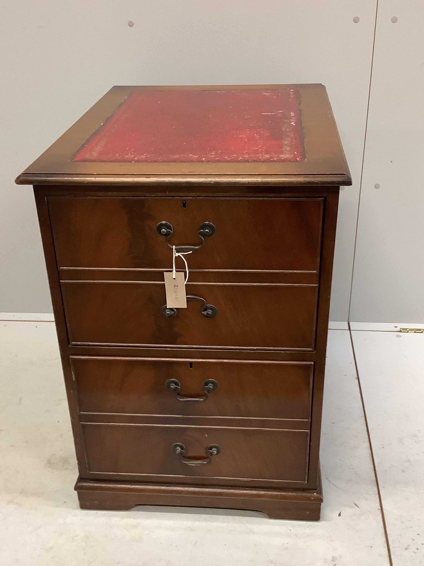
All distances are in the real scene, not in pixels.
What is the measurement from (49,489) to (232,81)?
3.98 ft

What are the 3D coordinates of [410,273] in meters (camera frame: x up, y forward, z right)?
(0.03, 2.00, 0.64)

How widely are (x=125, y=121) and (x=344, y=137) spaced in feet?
2.36

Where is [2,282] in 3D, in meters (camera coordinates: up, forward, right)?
(0.00, 2.14, -0.73)

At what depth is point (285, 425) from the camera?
52.5 inches

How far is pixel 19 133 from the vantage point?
1893mm

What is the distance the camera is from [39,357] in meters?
1.99

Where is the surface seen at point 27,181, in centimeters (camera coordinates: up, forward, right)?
(18, 111, -33)

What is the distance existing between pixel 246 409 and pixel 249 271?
0.33 meters

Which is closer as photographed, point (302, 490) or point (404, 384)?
point (302, 490)

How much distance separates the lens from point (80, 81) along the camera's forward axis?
181cm

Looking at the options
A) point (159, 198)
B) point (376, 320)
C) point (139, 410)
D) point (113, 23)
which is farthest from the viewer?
point (376, 320)

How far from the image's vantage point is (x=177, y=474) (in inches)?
56.0

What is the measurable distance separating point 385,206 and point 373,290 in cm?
29

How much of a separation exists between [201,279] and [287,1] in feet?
2.99

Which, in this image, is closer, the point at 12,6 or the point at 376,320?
the point at 12,6

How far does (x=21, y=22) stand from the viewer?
5.73 ft

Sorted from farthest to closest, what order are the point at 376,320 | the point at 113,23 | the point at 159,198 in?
1. the point at 376,320
2. the point at 113,23
3. the point at 159,198

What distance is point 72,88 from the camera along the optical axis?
1.82m

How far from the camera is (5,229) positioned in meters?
2.04

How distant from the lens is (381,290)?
2034mm

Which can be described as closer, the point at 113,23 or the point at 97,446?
the point at 97,446

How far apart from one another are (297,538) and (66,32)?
1464mm
